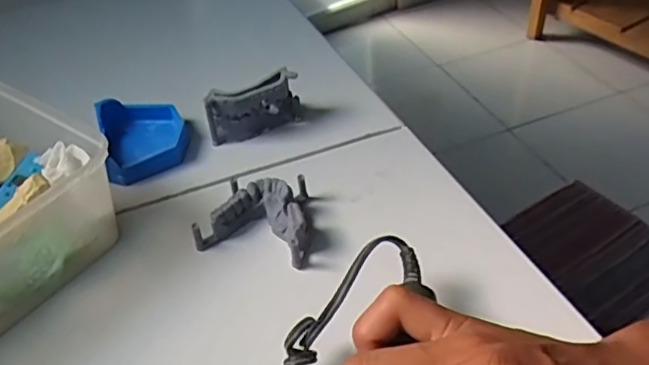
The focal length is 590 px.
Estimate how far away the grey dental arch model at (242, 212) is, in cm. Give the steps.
Edge pixels: (191, 225), (307, 225)
Actual span ≈ 7.4 cm
Span in pixels = 307 - 191 = 116 px
Depth = focal length * actual span / span in pixels = 590 * 7.4 / 116 = 37.6 cm
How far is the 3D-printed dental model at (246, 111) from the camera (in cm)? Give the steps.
Edge pixels: (208, 125), (299, 97)
Actual span ≈ 7.2 cm
Span in pixels = sqrt((299 - 208)^2 + (125 - 97)^2) = 95 px
Depth = focal length * actual span / span in pixels = 590 * 7.2 / 95 = 44.7 cm
